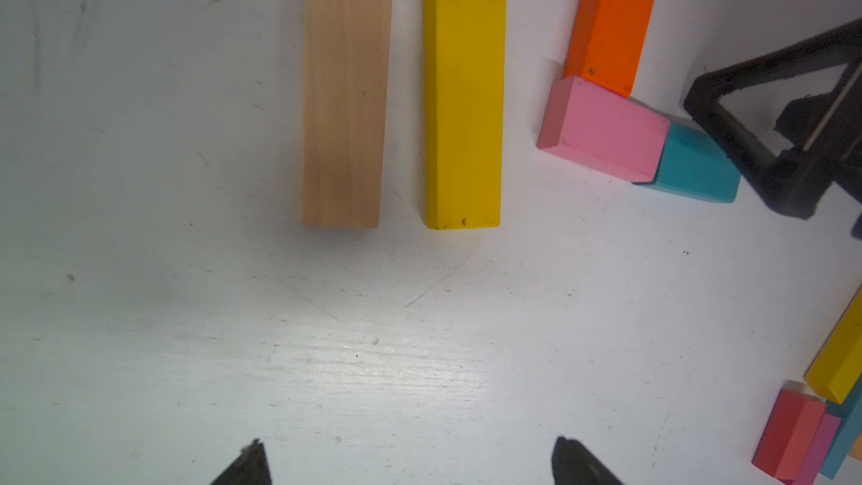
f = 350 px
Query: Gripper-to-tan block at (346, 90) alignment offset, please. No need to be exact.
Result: 25 mm left and 83 mm up.
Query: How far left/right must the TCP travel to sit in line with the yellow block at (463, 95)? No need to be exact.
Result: It's 17 mm right.
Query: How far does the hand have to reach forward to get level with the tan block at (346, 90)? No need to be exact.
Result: I'd say 72 mm.
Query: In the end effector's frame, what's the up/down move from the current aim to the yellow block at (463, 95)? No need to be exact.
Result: Nudge it 81 mm up.
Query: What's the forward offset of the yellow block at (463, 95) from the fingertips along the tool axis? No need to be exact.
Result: The yellow block at (463, 95): 85 mm.
